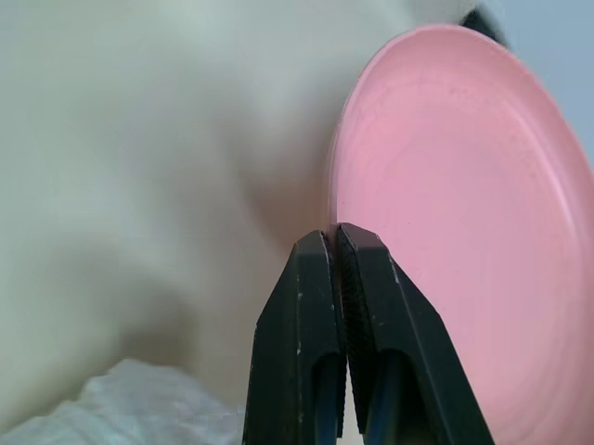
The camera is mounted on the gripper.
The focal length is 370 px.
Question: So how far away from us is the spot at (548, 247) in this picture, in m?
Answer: 0.197 metres.

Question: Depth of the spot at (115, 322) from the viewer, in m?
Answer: 0.128 metres.

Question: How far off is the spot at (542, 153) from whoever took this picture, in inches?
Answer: 7.9 inches.

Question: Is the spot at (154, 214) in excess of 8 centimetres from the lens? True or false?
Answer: True.

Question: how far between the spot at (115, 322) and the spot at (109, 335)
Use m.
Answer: 0.005 metres.

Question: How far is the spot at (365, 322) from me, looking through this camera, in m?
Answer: 0.064 metres.

